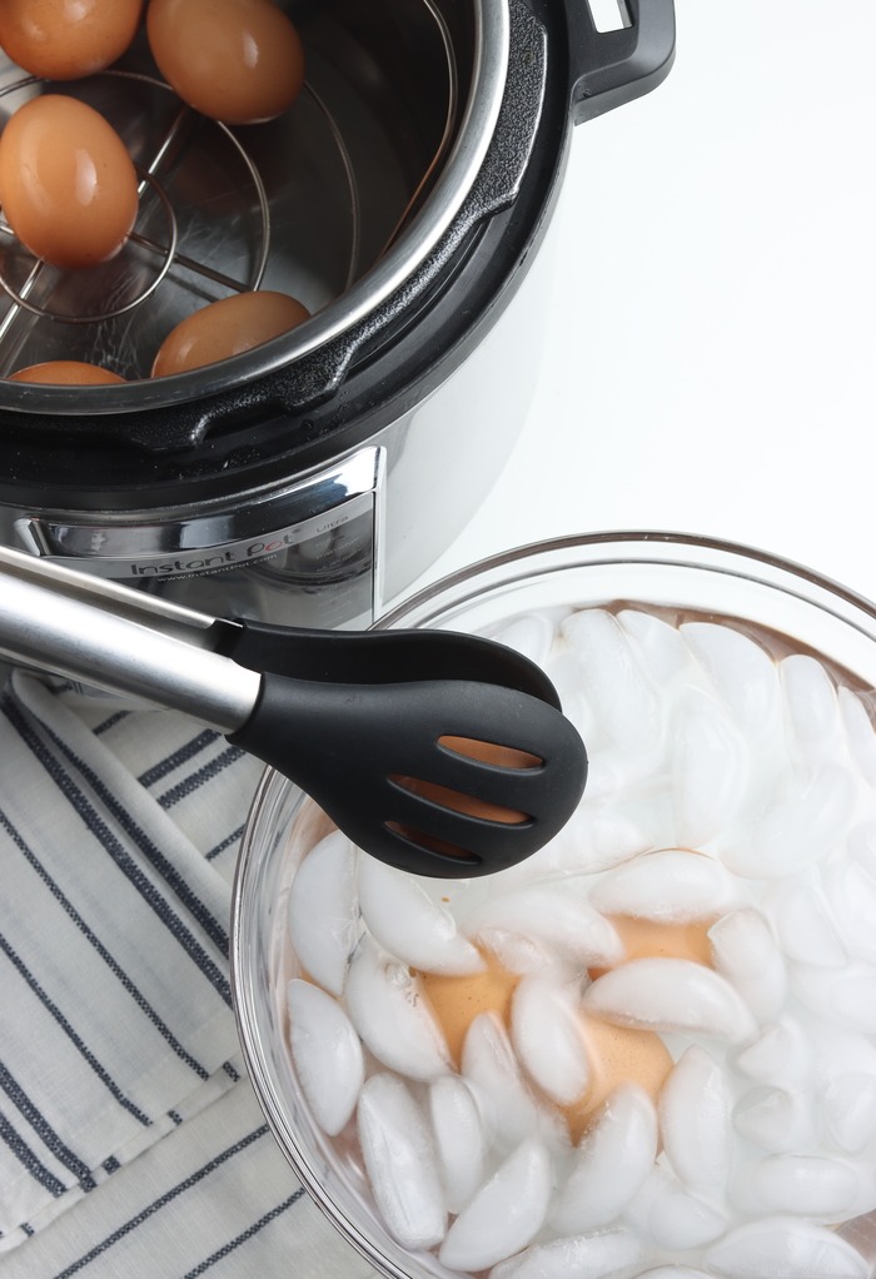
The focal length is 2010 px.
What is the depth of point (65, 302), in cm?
74.4
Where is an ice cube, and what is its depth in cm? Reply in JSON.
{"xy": [401, 1163], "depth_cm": 64.4}
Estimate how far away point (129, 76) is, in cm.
76.2
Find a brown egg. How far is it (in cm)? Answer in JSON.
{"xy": [227, 331], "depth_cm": 66.3}
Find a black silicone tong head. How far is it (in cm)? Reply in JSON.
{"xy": [407, 749], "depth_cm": 54.2}
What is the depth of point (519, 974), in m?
0.645
